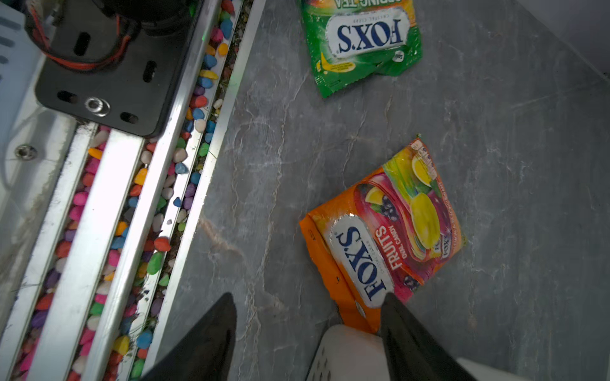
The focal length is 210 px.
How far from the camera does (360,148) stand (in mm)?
218

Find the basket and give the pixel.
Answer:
(346, 353)

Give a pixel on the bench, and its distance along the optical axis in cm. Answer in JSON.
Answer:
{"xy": [264, 197], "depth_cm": 18.9}

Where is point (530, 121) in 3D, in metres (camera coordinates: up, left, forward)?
(0.084, -0.313, 0.297)

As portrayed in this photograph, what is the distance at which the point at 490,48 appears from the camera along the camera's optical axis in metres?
0.274

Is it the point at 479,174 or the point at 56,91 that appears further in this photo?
the point at 479,174

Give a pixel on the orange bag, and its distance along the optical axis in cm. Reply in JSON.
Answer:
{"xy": [386, 238], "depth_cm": 19.7}

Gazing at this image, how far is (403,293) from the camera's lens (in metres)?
0.211

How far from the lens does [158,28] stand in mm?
154

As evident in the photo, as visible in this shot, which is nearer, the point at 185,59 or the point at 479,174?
the point at 185,59

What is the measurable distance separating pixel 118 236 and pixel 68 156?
0.062m

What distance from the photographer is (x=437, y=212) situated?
0.213m

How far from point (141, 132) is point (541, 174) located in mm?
480

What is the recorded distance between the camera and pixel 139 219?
0.529ft

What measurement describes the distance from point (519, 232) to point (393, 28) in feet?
0.981

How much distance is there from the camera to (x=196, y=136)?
0.581ft

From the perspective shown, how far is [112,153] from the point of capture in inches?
6.17

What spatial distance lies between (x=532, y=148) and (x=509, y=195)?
0.078m

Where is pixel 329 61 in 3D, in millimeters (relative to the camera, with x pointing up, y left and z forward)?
(103, -21, 189)
